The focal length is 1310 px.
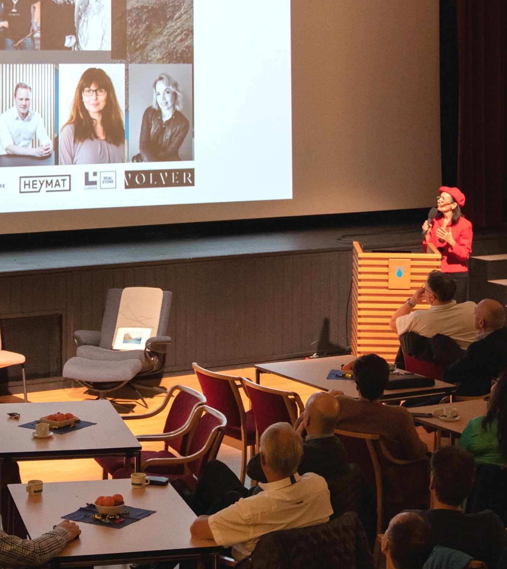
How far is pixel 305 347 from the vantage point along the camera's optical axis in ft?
35.6

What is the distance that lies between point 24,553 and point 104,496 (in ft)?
2.07

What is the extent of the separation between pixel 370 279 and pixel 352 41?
9.51 feet

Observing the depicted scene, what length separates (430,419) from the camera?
20.3 ft

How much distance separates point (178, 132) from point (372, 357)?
5.05 m

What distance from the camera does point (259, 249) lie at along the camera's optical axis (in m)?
10.6

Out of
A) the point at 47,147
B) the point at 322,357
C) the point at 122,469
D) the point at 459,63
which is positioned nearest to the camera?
the point at 122,469

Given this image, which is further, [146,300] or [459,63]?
[459,63]

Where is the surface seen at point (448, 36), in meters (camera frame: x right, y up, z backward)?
(1.79, 2.29, -12.17)

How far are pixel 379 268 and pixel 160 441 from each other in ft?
8.52

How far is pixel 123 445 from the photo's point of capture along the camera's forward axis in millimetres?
5615

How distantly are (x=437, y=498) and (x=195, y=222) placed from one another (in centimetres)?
681

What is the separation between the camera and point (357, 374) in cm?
590

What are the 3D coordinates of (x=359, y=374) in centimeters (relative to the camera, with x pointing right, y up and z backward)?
(47, -40, -588)

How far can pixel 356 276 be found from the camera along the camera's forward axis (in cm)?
973

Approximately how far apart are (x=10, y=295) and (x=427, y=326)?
127 inches

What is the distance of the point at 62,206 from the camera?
10.3m

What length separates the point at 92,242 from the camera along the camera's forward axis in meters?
10.6

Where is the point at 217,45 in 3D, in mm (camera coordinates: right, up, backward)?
(-300, 1985, -10855)

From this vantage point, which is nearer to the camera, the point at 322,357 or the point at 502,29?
the point at 322,357

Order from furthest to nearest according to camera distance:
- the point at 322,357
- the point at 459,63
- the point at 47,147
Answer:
the point at 459,63 > the point at 47,147 > the point at 322,357

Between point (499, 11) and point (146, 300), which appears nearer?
point (146, 300)

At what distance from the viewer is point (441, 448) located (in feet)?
14.5
